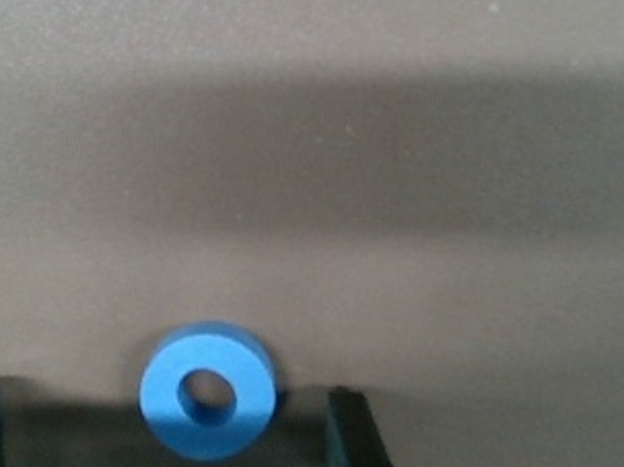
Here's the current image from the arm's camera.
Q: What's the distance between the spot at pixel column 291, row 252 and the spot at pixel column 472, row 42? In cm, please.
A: 5.1 centimetres
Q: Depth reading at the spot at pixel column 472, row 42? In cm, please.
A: 14.4 centimetres
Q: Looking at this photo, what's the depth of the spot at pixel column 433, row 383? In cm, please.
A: 16.0 centimetres
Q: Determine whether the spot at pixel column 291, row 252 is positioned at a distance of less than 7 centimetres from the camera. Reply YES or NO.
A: NO
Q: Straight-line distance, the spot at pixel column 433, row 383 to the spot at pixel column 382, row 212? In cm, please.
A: 3.5 centimetres
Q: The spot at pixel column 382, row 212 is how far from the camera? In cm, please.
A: 15.1 centimetres
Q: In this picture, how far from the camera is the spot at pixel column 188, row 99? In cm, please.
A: 14.4 centimetres
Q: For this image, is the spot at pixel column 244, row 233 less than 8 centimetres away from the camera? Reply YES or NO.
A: NO
